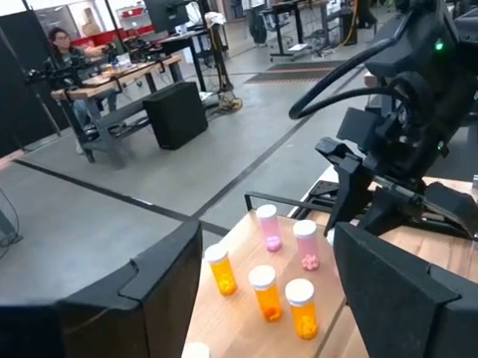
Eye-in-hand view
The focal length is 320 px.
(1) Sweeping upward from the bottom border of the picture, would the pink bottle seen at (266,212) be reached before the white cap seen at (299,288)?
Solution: no
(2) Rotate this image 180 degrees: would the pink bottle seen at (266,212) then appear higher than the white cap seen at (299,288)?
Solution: no
